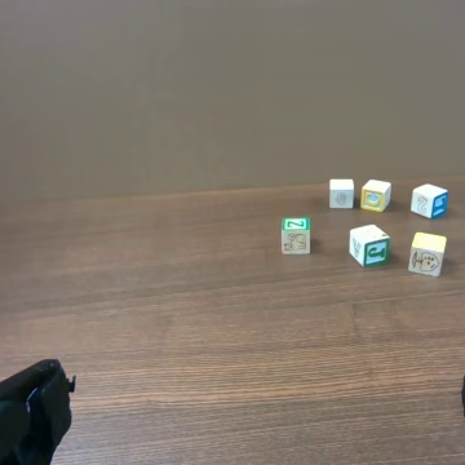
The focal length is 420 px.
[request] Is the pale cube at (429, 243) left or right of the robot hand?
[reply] Right, no doubt.
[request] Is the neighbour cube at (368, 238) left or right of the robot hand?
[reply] Right, no doubt.
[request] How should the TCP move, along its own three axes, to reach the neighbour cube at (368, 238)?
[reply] Move the gripper 9.8 cm right, 12.0 cm down and 31.1 cm forward.
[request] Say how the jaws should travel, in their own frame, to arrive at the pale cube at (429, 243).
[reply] The fingertips will meet the pale cube at (429, 243) after a gripper-frame move of 15.4 cm right, 11.7 cm down and 29.5 cm forward.
